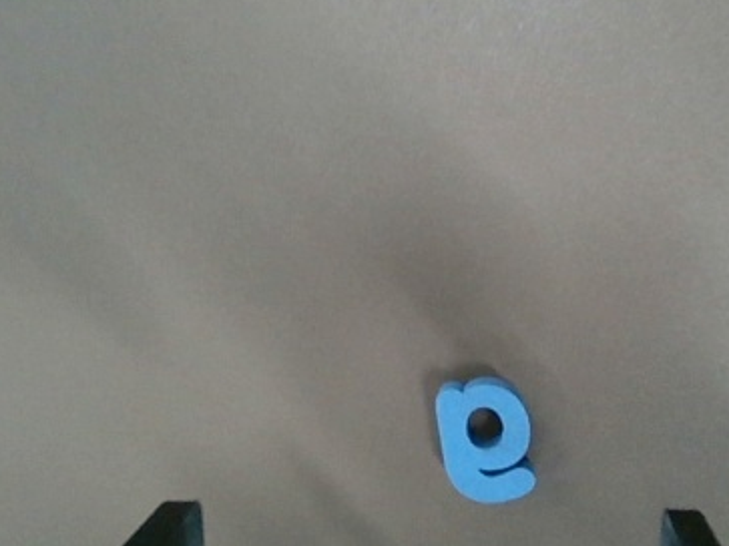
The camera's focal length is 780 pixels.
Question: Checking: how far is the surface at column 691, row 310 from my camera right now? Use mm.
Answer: 196

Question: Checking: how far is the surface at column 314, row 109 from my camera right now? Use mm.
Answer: 205

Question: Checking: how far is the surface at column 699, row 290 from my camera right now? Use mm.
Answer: 194

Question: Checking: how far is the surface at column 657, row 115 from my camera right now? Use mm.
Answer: 188

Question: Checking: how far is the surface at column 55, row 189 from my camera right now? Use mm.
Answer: 222

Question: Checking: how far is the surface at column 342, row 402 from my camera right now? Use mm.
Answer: 219

